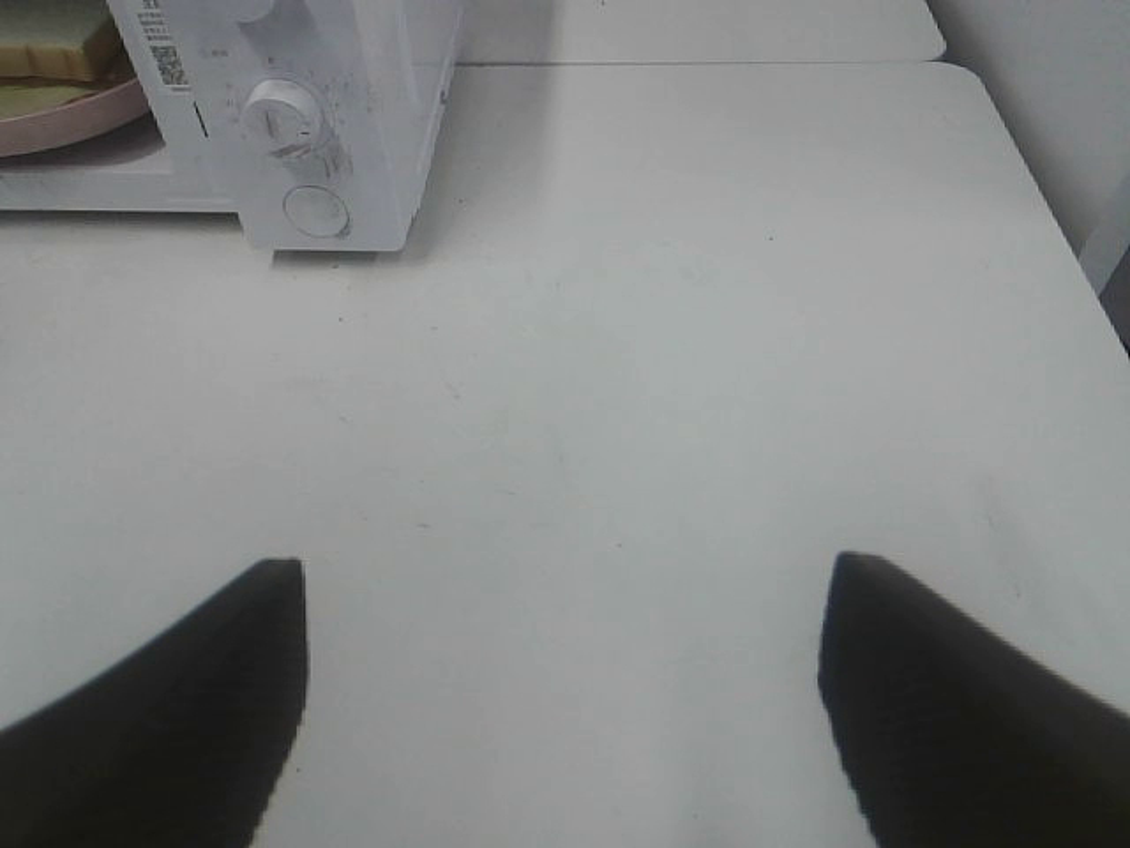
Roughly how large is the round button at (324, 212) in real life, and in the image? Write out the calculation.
Real span ≈ 3.4 cm
Opposite edges: (286, 212), (346, 212)
Apparent span = 346 − 286 = 60 px
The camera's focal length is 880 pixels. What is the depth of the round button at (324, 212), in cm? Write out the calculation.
Distance = focal length × real span ÷ apparent span = 880 × 3.4 ÷ 60 = 49.9 cm
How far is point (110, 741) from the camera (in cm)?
7.4
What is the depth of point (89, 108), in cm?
50.8
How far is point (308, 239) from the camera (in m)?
0.520
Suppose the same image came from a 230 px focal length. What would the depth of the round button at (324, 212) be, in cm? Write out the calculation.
Distance = focal length × real span ÷ apparent span = 230 × 3.4 ÷ 60 = 13.0 cm
